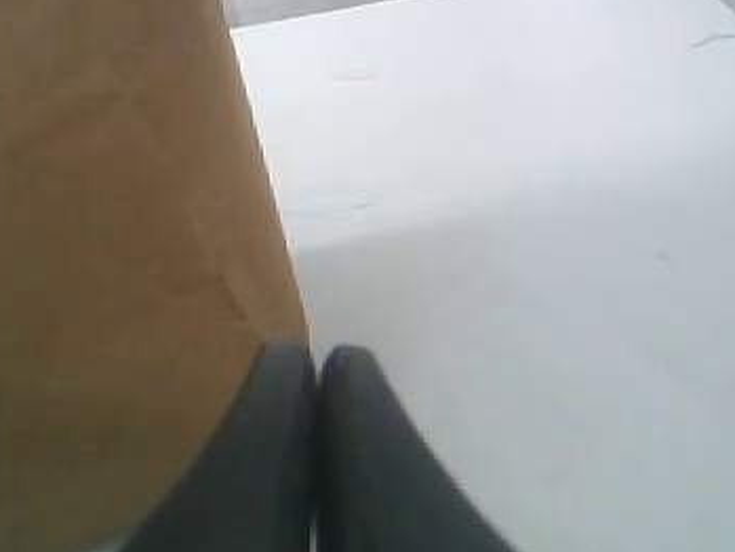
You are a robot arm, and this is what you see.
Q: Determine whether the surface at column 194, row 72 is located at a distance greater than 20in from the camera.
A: nope
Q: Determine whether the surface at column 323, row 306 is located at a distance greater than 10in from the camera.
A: yep
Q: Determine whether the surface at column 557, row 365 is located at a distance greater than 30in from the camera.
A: nope
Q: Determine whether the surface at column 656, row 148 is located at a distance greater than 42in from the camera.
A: nope
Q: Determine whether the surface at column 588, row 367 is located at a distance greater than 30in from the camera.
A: nope
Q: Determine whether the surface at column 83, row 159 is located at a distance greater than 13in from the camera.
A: nope
